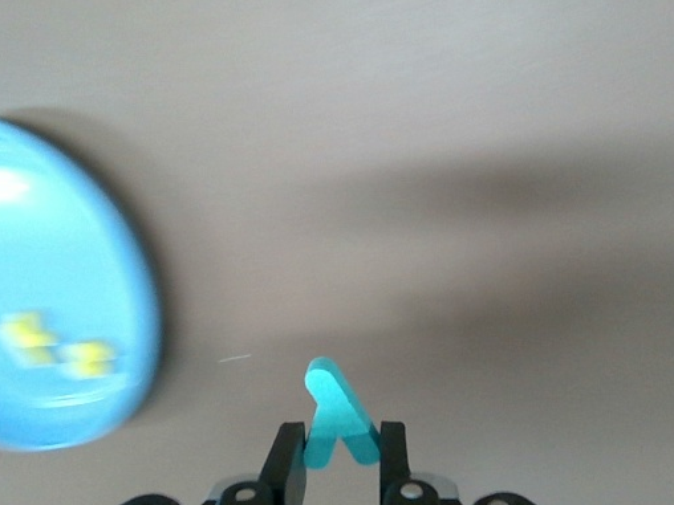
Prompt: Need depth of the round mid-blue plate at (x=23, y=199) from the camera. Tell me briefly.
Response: The range from the camera to the round mid-blue plate at (x=23, y=199) is 292 millimetres.

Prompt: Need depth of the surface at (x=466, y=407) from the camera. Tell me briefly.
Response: The range from the camera to the surface at (x=466, y=407) is 270 millimetres.

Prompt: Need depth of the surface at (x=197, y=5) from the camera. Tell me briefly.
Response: The range from the camera to the surface at (x=197, y=5) is 247 millimetres.

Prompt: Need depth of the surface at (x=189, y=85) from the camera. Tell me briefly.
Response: The range from the camera to the surface at (x=189, y=85) is 258 millimetres.

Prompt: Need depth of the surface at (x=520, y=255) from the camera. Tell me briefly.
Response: The range from the camera to the surface at (x=520, y=255) is 241 millimetres.

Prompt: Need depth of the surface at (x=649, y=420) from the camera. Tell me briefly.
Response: The range from the camera to the surface at (x=649, y=420) is 247 millimetres.

